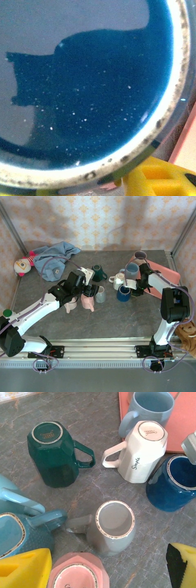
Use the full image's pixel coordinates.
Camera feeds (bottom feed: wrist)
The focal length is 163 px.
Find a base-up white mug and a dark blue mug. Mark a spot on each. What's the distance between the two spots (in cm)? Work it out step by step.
Base-up white mug: at (141, 450), depth: about 27.2 cm
Dark blue mug: at (176, 483), depth: about 26.5 cm
Offset across the image: about 7.9 cm
Depth offset = 27.2 - 26.5 = 0.7 cm
Straight-line distance = sqrt(offset across the image^2 + depth offset^2) = sqrt(7.9^2 + 0.7^2) = 7.9 cm
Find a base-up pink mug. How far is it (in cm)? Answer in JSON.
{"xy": [79, 578], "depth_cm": 17.3}
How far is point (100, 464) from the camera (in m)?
0.369
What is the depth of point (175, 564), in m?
0.082
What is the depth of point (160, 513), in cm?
33.1
